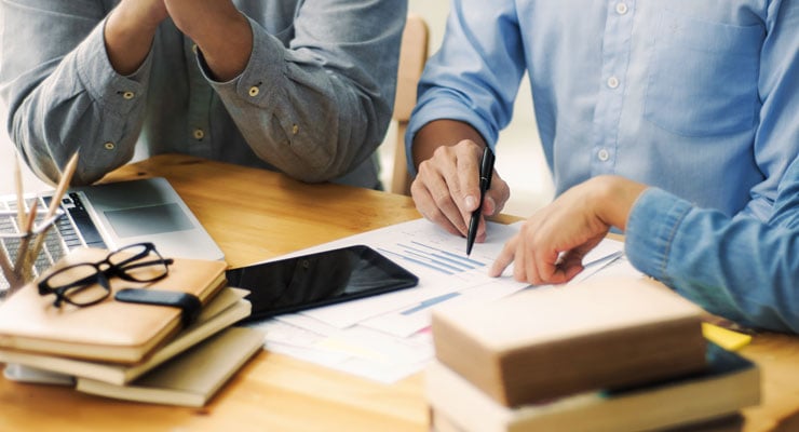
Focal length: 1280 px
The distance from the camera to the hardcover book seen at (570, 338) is 89.0 cm.
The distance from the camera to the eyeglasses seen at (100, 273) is 108.1 cm.
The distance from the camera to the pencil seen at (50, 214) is 109.8 cm.
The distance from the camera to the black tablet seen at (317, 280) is 125.5 cm.
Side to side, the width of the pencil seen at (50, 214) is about 0.8 cm.
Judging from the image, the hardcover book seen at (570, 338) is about 18.7 cm long.
